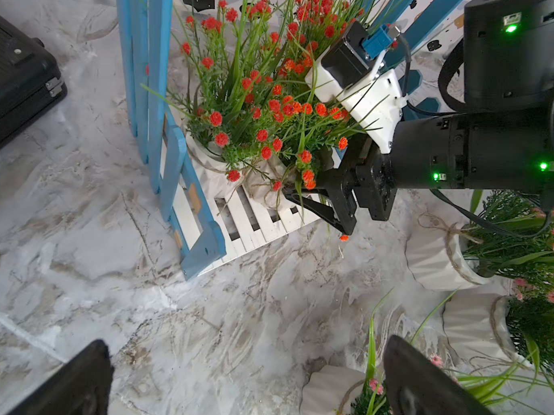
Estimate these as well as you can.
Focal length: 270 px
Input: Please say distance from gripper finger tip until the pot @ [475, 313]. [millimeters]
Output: Approximately 432 mm.
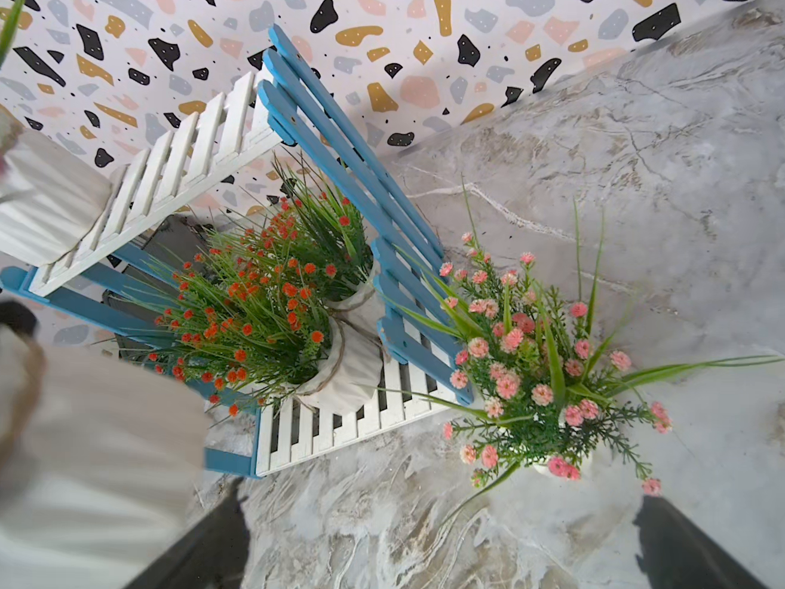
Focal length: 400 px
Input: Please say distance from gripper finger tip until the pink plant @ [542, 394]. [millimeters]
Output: Approximately 131 mm.
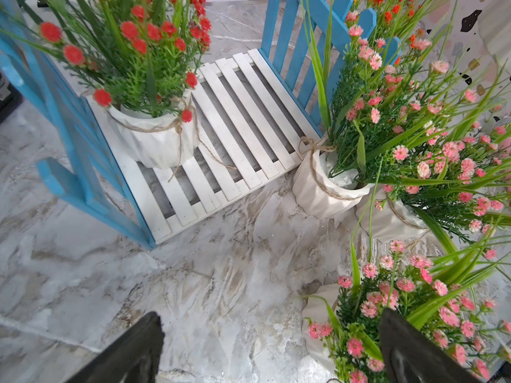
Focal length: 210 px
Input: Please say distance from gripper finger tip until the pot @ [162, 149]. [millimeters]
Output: Approximately 209 mm.
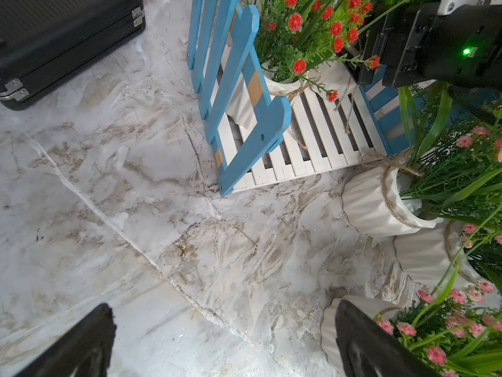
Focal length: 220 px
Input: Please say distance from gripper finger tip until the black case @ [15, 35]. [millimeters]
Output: Approximately 305 mm.
